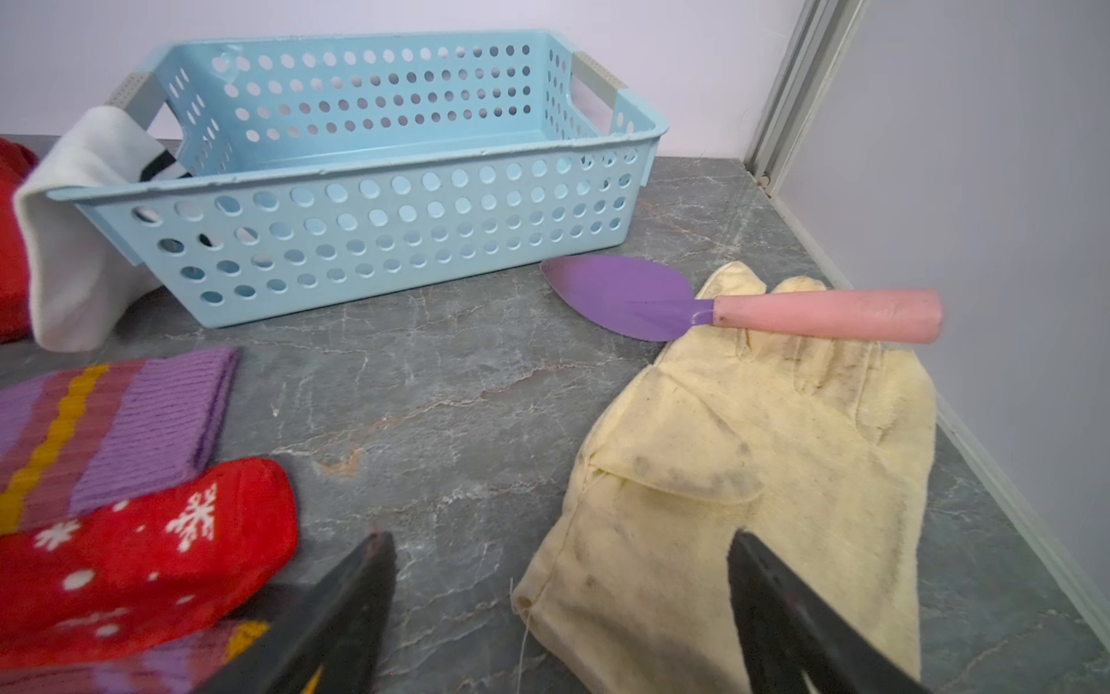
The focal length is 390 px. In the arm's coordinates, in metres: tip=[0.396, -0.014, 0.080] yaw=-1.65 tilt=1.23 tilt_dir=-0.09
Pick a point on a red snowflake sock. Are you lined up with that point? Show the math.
Red snowflake sock: pixel (129, 576)
Where the gripper would land if lowered straight down: (553, 611)
Gap right in the image ≈ -0.152 m
Gap up in the image ≈ 0.007 m
Image right, in the arm's axes = (cos(yaw), sin(yaw)) = (cos(-1.65), sin(-1.65)) = (-0.079, -0.997)
Image up, in the arm's axes = (-sin(yaw), cos(yaw)) = (0.997, -0.079)
Move = gap right × image right + gap up × image up = -0.152 × (-0.079, -0.997) + 0.007 × (0.997, -0.079) = (0.019, 0.151) m
Target = tip + move = (0.396, -0.014) + (0.019, 0.151) = (0.415, 0.137) m
Length of the move = √(0.019² + 0.151²) = 0.152 m
Lined up (within 0.02 m)? 0.152 ≥ 0.02, so no
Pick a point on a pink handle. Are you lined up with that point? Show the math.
Pink handle: pixel (892, 316)
Where the gripper would land if lowered straight down: (553, 611)
Gap right in the image ≈ 0.161 m
Gap up in the image ≈ 0.110 m
Image right, in the arm's axes = (cos(yaw), sin(yaw)) = (cos(-1.65), sin(-1.65)) = (-0.079, -0.997)
Image up, in the arm's axes = (-sin(yaw), cos(yaw)) = (0.997, -0.079)
Move = gap right × image right + gap up × image up = 0.161 × (-0.079, -0.997) + 0.110 × (0.997, -0.079) = (0.097, -0.169) m
Target = tip + move = (0.396, -0.014) + (0.097, -0.169) = (0.493, -0.183) m
Length of the move = √(0.097² + (-0.169)²) = 0.195 m
Lined up (within 0.02 m)? 0.195 ≥ 0.02, so no
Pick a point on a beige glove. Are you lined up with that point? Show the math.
Beige glove: pixel (772, 435)
Where the gripper would land if lowered straight down: (553, 611)
Gap right in the image ≈ 0.102 m
Gap up in the image ≈ 0.068 m
Image right, in the arm's axes = (cos(yaw), sin(yaw)) = (cos(-1.65), sin(-1.65)) = (-0.079, -0.997)
Image up, in the arm's axes = (-sin(yaw), cos(yaw)) = (0.997, -0.079)
Move = gap right × image right + gap up × image up = 0.102 × (-0.079, -0.997) + 0.068 × (0.997, -0.079) = (0.060, -0.107) m
Target = tip + move = (0.396, -0.014) + (0.060, -0.107) = (0.456, -0.121) m
Length of the move = √(0.060² + (-0.107)²) = 0.123 m
Lined up (within 0.02 m)? 0.123 ≥ 0.02, so no
